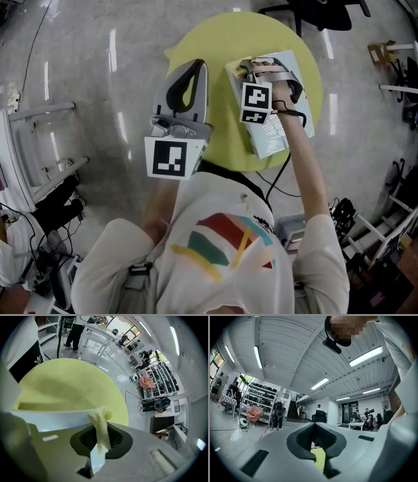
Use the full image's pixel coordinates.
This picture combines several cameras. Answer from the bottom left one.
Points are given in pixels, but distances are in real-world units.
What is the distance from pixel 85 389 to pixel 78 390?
0.084 ft

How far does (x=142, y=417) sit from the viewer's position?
2030 millimetres

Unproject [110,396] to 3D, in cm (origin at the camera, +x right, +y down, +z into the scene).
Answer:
(3.7, -0.2, 22.2)

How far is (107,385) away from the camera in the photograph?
0.223m

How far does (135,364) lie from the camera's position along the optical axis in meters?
2.675

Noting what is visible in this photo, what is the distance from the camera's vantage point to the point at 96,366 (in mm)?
1157

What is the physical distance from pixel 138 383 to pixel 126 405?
6.289 feet

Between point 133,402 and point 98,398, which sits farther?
point 133,402

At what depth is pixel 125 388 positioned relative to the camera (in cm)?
159.2

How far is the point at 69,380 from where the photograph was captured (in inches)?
5.73

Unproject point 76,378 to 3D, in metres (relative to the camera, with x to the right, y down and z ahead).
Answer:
(-0.097, -0.069, 0.159)

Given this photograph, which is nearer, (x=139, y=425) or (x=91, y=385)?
(x=91, y=385)

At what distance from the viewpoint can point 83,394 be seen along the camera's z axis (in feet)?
0.537

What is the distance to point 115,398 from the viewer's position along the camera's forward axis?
0.234 metres

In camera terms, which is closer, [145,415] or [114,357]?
[114,357]

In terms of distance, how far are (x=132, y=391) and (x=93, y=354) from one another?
75.81 inches

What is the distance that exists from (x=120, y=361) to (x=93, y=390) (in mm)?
2513
